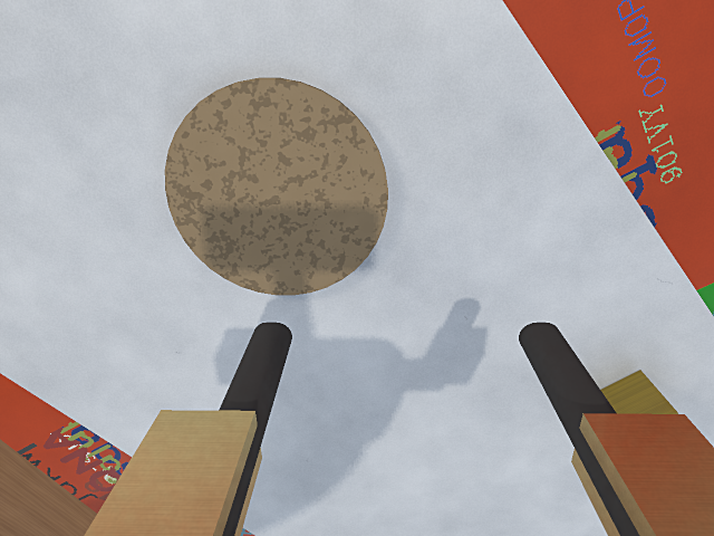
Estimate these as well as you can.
1. When you look at this photo, can you tell me which of the two, the spot at [335, 55] or the spot at [60, 497], is positioned farther away from the camera that took it? Answer in a sentence.
The spot at [60, 497] is further away.
2. Tell me how far into the scene the coaster located at [277, 187] sits, measured from the camera. Answer in a sentence.
That's 18.8 cm.
3. What's the z-distance of the spot at [667, 187] from the camera? Tell me briefly.
Somewhere near 19.2 cm.
4. Guess how far the spot at [252, 179] is from the lens. Tell me briefly.
Roughly 18.7 cm.
5. Who's farther from the camera here, the spot at [480, 34] or the spot at [275, 277]? Answer in a sentence.
The spot at [275, 277] sits farther back.
6. What's the straight distance from the coaster located at [277, 187] over to the spot at [480, 34]? Tell me briefly.
~9.8 cm
7. Give the depth of the spot at [185, 21] relative to the camera. Tell me briefly.
Close to 16.5 cm.
8. Estimate the distance that separates the spot at [275, 277] and the spot at [335, 55]. Tell me briefly.
About 9.8 cm apart.
